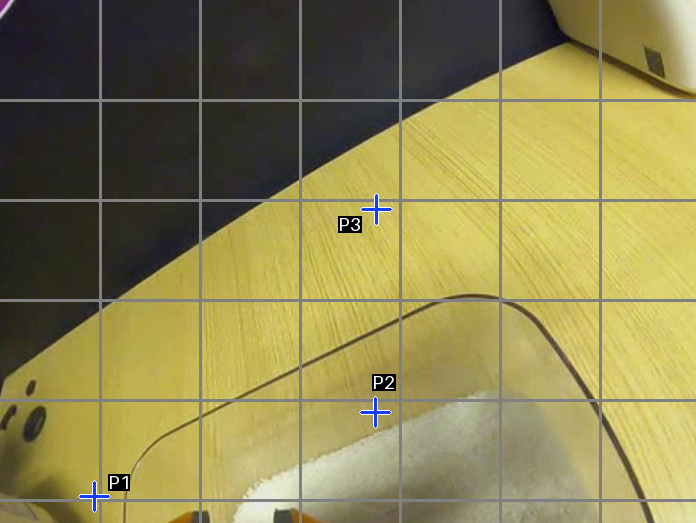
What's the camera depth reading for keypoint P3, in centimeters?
~41.0 cm.
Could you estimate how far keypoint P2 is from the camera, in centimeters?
~28.0 cm.
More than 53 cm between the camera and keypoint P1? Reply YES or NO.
NO.
